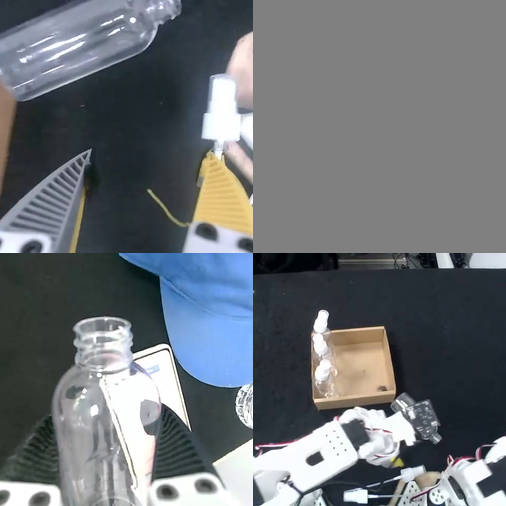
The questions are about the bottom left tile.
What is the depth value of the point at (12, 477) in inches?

3.2 inches.

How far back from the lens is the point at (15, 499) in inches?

2.9 inches.

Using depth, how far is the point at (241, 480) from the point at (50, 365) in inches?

10.0 inches.

